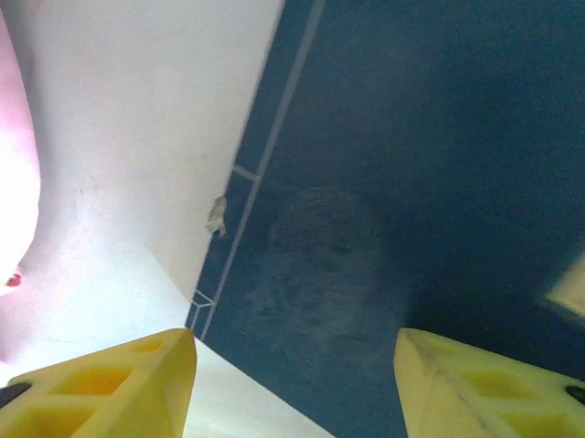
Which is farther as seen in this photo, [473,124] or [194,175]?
[194,175]

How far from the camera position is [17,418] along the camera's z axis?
5.5 centimetres

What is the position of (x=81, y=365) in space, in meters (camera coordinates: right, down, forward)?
(-0.042, 0.030, 0.071)

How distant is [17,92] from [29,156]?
24mm

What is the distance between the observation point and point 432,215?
0.090 meters

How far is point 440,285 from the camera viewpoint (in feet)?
0.307

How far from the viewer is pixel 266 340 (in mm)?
125

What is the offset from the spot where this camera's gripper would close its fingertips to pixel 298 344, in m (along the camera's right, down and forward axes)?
(0.001, 0.008, 0.025)

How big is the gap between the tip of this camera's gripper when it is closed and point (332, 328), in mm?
21

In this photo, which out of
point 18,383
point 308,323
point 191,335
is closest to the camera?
point 18,383

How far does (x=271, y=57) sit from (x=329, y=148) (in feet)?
0.096

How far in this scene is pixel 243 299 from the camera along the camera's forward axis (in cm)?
12.4

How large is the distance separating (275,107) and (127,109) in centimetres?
5.9

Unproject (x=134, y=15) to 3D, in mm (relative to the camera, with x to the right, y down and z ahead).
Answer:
(-49, -64, 113)

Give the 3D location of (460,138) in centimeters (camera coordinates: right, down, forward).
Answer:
(3.9, -1.8, 8.2)

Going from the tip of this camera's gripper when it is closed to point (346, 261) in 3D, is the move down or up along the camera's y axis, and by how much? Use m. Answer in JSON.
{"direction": "up", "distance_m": 0.022}

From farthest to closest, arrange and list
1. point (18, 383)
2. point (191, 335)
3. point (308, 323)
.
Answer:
point (308, 323) > point (191, 335) > point (18, 383)

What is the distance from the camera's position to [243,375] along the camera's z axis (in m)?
0.145

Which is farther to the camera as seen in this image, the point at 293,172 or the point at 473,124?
the point at 293,172

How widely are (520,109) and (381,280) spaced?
53 millimetres

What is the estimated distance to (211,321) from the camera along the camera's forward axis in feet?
0.441

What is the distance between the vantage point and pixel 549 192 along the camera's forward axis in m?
0.078

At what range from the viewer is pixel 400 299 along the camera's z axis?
3.92 inches

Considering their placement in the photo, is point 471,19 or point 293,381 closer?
point 471,19

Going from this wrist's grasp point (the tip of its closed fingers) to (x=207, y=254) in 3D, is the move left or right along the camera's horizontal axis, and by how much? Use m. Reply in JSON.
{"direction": "left", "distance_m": 0.030}

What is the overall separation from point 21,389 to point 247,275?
0.067m

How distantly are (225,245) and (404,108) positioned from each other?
0.070 m
